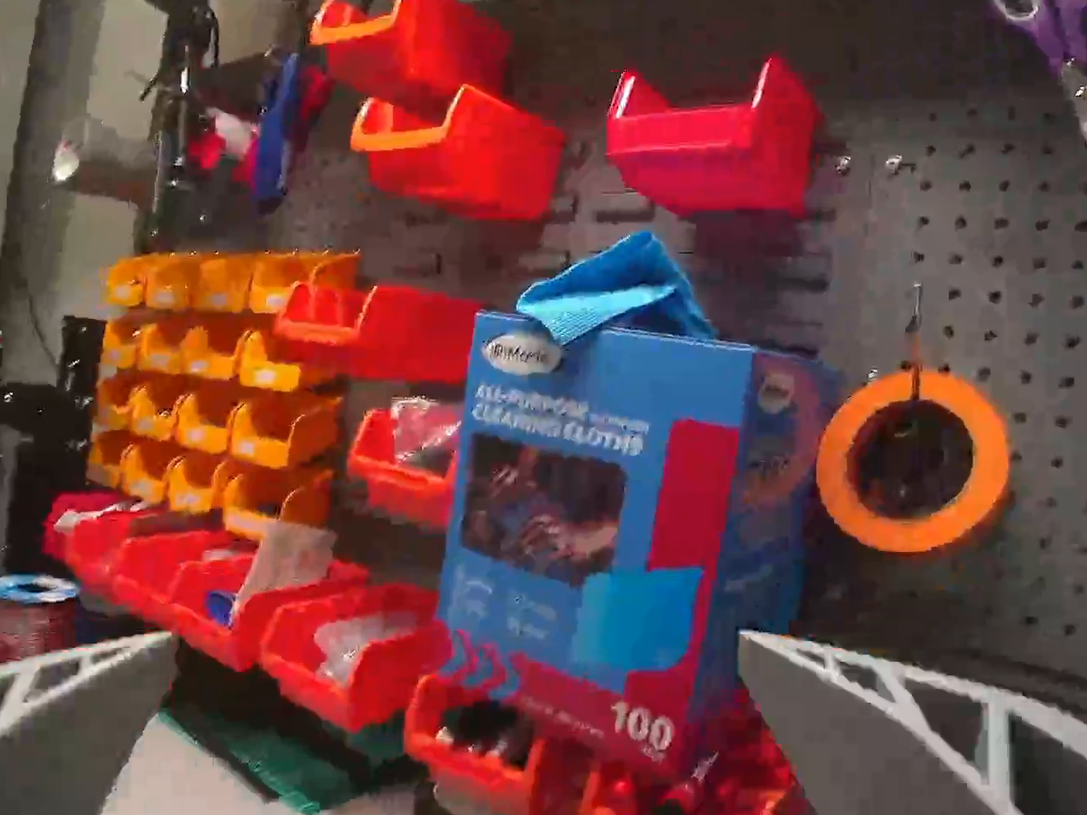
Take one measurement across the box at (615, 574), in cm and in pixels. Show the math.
Real size ≈ 23.6 cm
Endpoints: (583, 743), (661, 335)
Apparent size = √((661 - 583)² + (743 - 335)²) = 415 px
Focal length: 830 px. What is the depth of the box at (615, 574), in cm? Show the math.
Depth = focal length × real size / apparent size = 830 × 23.6 / 415 = 47.2 cm
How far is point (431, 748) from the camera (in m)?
0.54
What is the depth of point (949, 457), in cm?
49.7
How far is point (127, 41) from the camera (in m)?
1.48
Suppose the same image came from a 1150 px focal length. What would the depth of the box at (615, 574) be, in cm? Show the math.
Depth = focal length × real size / apparent size = 1150 × 23.6 / 415 = 65.4 cm
